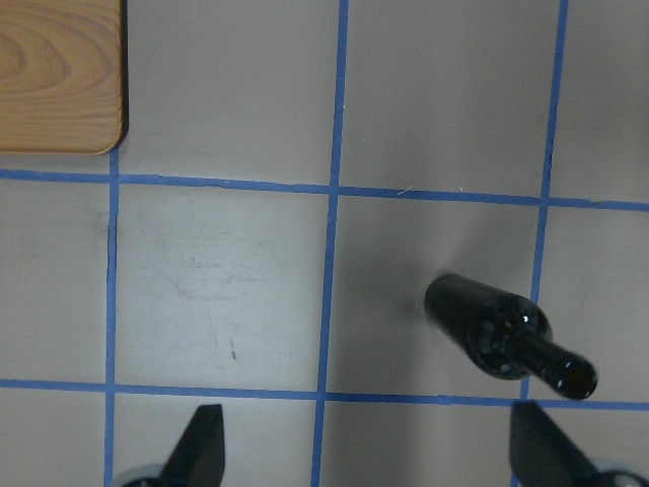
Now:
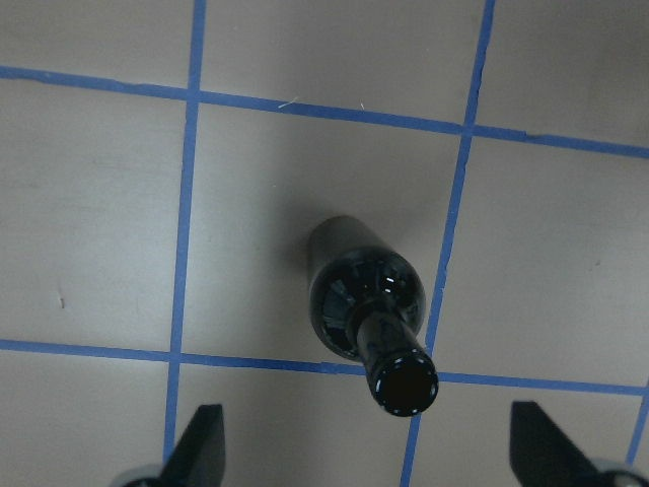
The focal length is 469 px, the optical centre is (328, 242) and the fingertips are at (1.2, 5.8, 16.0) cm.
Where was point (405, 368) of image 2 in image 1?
[574, 369]
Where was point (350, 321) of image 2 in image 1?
[511, 345]
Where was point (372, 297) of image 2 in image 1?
[519, 330]
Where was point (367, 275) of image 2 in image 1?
[508, 315]
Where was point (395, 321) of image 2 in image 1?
[547, 341]
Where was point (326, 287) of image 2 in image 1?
[478, 326]
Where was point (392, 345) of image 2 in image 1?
[559, 355]
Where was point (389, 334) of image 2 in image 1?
[551, 348]
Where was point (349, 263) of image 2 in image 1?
[492, 308]
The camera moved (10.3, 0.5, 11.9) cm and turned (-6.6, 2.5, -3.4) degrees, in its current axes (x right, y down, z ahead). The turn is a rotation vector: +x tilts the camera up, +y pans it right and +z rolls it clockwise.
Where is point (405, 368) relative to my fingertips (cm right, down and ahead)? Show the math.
In image 1: (574, 369)
Lens distortion: small
Without the rotation = (574, 369) rotated by (6.6, -2.5, 3.4) degrees = (537, 324)
Parallax in x = 537 - 405 = 132 px
Pixels from centre = 537 - 328 = 209 px
Depth = (focal length * move right - pixels from centre * move ahead) / parallax = (469 * 10.3 - 209 * 11.9) / 132 = (4830.7 - 2487.1) / 132 = 2343.6 / 132 = 17.8 cm
Right of the camera = (x - centre x) * depth / focal length = (405 - 328) * 17.8 / 469 = 2.9 cm
Down from the camera = (y - centre y) * depth / focal length = (368 - 242) * 17.8 / 469 = 4.8 cm
Offset = (right, down, depth) - fingertips = (2.9, 4.8, 17.8) - (1.2, 5.8, 16.0) = (1.7, -1.0, 1.8) cm
Would the fingertips close on that exact spot? no
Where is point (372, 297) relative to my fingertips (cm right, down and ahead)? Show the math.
In image 1: (519, 330)
Lens distortion: small
Without the rotation = (519, 330) rotated by (6.6, -2.5, 3.4) degrees = (489, 284)
Parallax in x = 489 - 372 = 117 px
Pixels from centre = 489 - 328 = 161 px
Depth = (focal length * move right - pixels from centre * move ahead) / parallax = (469 * 10.3 - 161 * 11.9) / 117 = (4830.7 - 1915.9) / 117 = 2914.8 / 117 = 24.9 cm
Right of the camera = (x - centre x) * depth / focal length = (372 - 328) * 24.9 / 469 = 2.3 cm
Down from the camera = (y - centre y) * depth / focal length = (297 - 242) * 24.9 / 469 = 2.9 cm
Offset = (right, down, depth) - fingertips = (2.3, 2.9, 24.9) - (1.2, 5.8, 16.0) = (1.1, -2.9, 8.9) cm
Would the fingertips close on that exact spot? no
